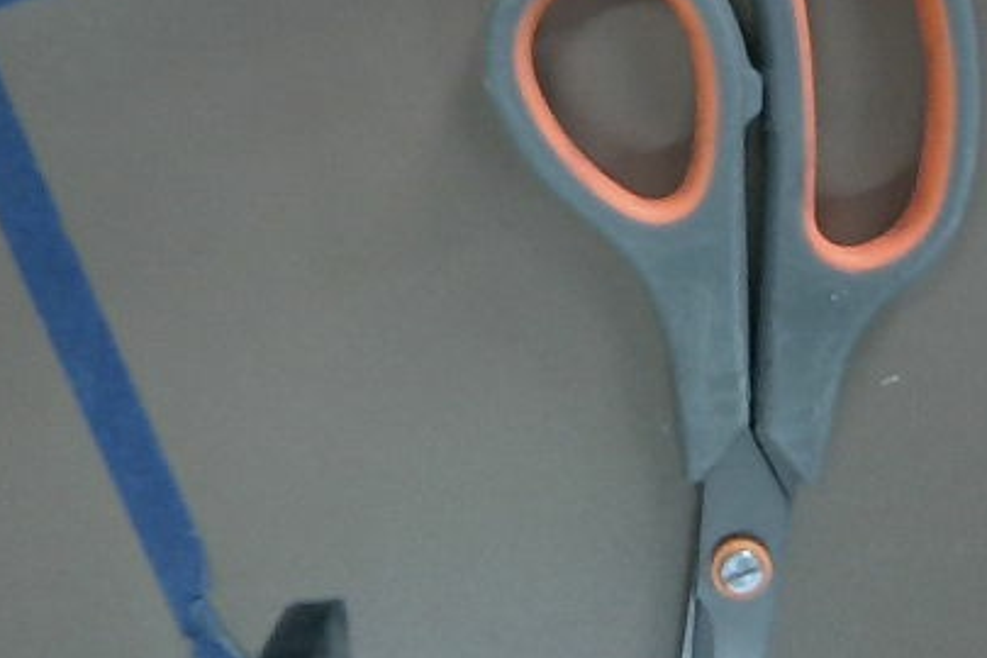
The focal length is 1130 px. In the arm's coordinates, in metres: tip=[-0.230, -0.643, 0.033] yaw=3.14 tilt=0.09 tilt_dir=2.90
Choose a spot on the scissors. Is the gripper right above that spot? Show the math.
Scissors: at (756, 405)
Where the gripper would land: (651, 515)
Gap right in the image ~ 0.018 m
Gap up in the image ~ 0.021 m
Image right, in the arm's axes = (cos(yaw), sin(yaw)) = (cos(3.14), sin(3.14)) = (-1.000, 0.002)
Image up, in the arm's axes = (-sin(yaw), cos(yaw)) = (-0.002, -1.000)
Move = gap right * image right + gap up * image up = 0.018 * (-1.000, 0.002) + 0.021 * (-0.002, -1.000) = (-0.018, -0.021) m
Goal = tip + move = (-0.230, -0.643) + (-0.018, -0.021) = (-0.248, -0.664) m
Distance to move = sqrt((-0.018)**2 + (-0.021)**2) = 0.028 m
Lined up (within 0.02 m)? 0.028 >= 0.02, so no
